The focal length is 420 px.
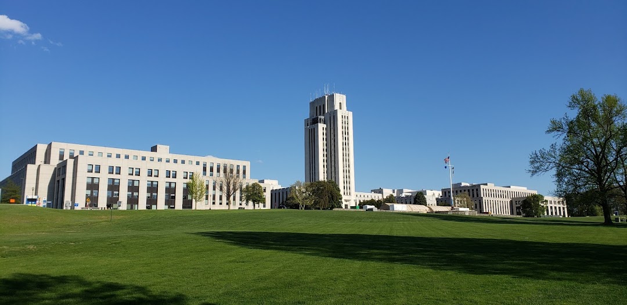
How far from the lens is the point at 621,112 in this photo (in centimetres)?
5347

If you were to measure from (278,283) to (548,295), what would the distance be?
22.0ft

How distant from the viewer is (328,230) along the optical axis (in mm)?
34156

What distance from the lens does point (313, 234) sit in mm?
28922

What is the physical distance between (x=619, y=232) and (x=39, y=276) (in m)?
39.1

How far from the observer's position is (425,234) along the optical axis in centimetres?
2912

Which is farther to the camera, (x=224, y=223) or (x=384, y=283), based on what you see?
(x=224, y=223)

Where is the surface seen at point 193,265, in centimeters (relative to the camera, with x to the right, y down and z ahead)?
(-430, 402, 1504)

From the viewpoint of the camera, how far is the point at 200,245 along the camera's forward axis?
21250 millimetres

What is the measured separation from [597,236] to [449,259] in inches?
738

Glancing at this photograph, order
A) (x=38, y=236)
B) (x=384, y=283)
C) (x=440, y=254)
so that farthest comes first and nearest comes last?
(x=38, y=236) → (x=440, y=254) → (x=384, y=283)

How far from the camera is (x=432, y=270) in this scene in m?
13.4

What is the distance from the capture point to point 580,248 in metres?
19.3

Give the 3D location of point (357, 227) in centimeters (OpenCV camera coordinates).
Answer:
(419, 706, 3975)

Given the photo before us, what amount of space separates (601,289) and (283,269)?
8.83 m

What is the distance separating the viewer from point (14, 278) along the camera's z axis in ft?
41.0

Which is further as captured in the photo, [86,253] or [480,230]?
[480,230]

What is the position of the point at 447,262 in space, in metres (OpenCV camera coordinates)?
(4.80, 3.92, 15.05)

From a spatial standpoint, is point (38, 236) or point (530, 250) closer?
point (530, 250)

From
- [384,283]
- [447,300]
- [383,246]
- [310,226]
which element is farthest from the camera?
[310,226]

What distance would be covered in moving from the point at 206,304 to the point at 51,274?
684 centimetres

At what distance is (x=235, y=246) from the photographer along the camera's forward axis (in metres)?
21.2

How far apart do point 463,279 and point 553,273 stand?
3033 millimetres
